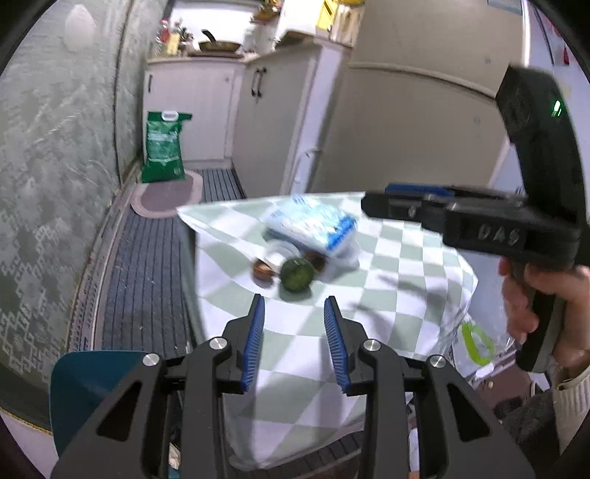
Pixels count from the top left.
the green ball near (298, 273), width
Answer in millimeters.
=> 23 mm
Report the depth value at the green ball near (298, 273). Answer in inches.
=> 6.2 in
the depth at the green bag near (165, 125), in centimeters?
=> 98.5 cm
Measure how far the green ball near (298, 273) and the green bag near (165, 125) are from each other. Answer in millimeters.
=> 1288 mm
